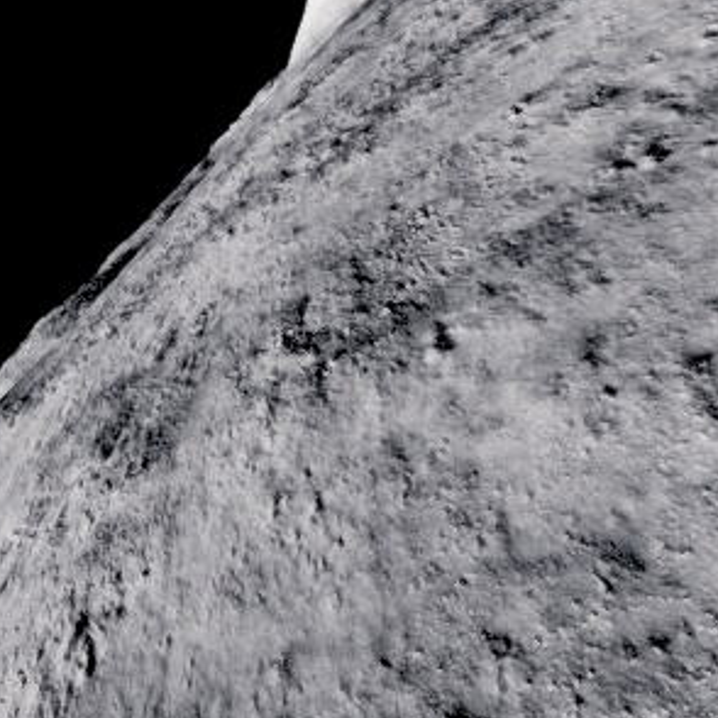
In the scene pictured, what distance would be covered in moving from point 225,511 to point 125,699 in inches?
174

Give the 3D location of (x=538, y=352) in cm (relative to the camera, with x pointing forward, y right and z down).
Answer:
(1368, 324, -11)

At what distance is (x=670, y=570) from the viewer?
899 cm

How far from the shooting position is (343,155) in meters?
35.0

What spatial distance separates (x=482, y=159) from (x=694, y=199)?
9.10 m

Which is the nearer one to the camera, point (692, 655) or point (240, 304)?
point (692, 655)

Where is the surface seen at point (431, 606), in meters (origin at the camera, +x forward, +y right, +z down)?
(11.54, 1.11, 3.67)

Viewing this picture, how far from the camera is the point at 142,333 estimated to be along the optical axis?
45.0m

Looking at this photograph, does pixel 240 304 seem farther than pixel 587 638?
Yes

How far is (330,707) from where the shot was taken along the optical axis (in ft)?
38.5

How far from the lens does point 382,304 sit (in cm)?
2015

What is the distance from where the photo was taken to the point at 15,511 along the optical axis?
132 ft

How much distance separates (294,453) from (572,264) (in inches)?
302

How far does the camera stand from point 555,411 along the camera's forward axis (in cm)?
1231

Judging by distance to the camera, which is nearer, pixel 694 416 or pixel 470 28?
pixel 694 416

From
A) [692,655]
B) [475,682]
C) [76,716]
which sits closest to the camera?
[692,655]

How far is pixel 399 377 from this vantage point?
16862 mm

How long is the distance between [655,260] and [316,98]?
47113 millimetres

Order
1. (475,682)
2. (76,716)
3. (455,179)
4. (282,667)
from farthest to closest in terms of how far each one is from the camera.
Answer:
(455,179)
(76,716)
(282,667)
(475,682)

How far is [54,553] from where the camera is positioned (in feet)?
89.7

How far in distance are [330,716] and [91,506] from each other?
1819 centimetres

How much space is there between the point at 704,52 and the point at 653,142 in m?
2.72

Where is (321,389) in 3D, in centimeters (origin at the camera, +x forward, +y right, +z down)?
(1943, -85, 75)
